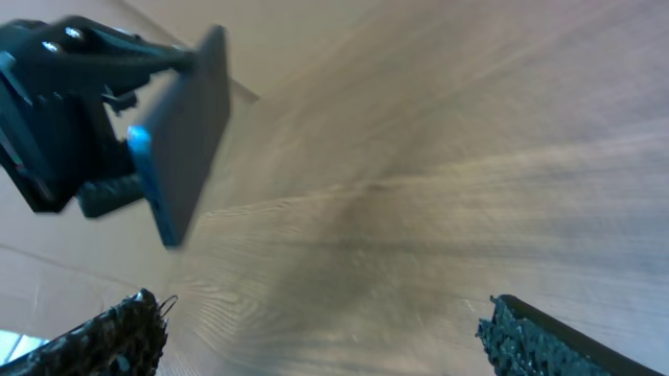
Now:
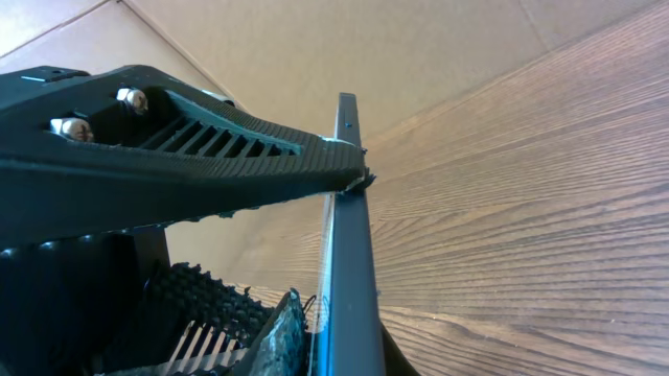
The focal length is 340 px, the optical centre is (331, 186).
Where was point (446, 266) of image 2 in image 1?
[368, 146]
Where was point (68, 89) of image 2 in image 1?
moved
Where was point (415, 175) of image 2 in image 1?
[348, 81]
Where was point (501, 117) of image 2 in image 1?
[414, 15]
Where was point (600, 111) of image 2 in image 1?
out of view
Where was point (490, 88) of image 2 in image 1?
out of view
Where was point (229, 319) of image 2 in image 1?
moved
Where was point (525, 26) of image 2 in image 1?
out of view
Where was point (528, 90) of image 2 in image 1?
out of view
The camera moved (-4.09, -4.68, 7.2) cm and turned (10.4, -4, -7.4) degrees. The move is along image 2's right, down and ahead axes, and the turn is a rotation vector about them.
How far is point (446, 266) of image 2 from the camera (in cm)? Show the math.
In image 1: (368, 146)
Lens distortion: small
With the camera's turn undone = (368, 146) rotated by (-10.4, 4, 7.4) degrees = (393, 214)
Parallax in x = 393 - 446 = -53 px
Pixels from centre = 393 - 331 = 62 px
Depth = (focal length * move right - pixels from centre * move ahead) / parallax = (340 * (-4.09) - 62 * 7.2) / (-53) = (-1390.6 - 446.4) / (-53) = -1837 / (-53) = 34.7 cm
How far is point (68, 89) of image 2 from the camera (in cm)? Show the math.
In image 1: it moved, so can't triangulate
Estimated depth ~ 7.6 cm
